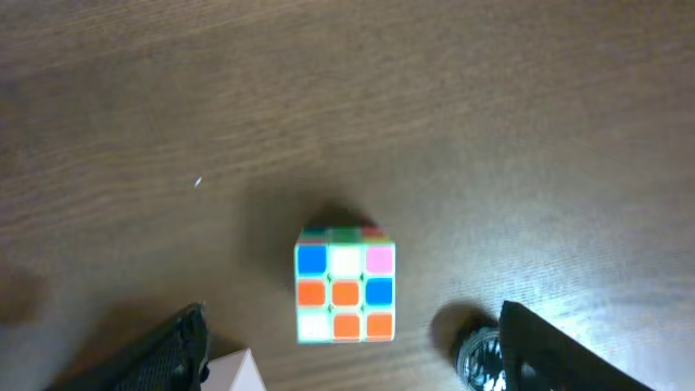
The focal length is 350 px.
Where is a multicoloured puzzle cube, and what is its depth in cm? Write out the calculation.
Pixel: (343, 255)
Endpoints: (295, 285), (394, 285)
Apparent span = 394 - 295 = 99 px
Real span ~ 5.6 cm
Distance from the camera = focal length * real span / apparent span = 350 * 5.6 / 99 = 19.8 cm
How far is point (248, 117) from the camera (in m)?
0.244
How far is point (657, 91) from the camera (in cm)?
25.5
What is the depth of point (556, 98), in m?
0.252
